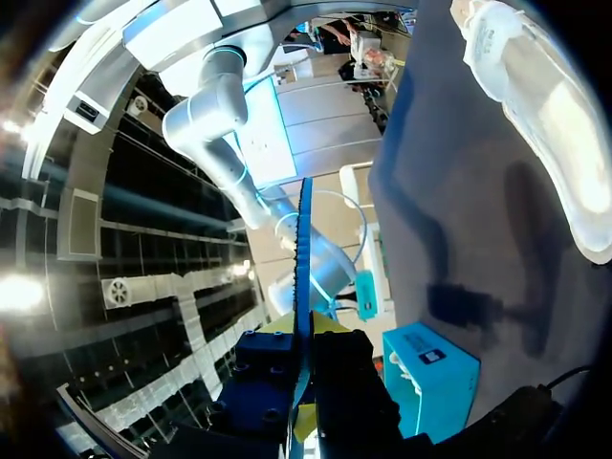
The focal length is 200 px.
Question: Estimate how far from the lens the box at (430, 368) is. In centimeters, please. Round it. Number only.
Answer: 29

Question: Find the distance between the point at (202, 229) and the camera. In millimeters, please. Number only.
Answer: 5336

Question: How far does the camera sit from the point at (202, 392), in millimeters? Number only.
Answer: 3486

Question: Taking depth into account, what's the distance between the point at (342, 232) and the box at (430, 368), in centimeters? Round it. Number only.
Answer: 192

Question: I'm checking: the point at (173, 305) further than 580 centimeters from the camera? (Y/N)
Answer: N

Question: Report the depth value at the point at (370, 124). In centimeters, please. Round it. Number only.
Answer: 216

